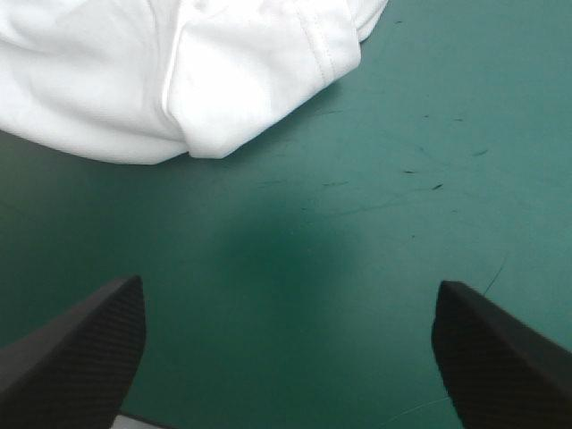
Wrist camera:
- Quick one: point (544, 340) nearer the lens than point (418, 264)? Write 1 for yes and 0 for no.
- 1
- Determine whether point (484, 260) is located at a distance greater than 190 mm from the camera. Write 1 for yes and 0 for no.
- 1
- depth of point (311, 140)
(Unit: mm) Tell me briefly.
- Close to 262 mm.
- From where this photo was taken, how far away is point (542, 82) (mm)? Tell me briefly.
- 265 mm or so.
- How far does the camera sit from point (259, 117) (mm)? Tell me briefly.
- Depth: 250 mm.
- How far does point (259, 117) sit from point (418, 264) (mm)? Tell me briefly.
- About 127 mm, straight-line.
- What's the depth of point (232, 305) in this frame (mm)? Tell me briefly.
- Estimated at 259 mm.
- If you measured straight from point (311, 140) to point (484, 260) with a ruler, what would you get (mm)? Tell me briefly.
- Around 124 mm, point to point.
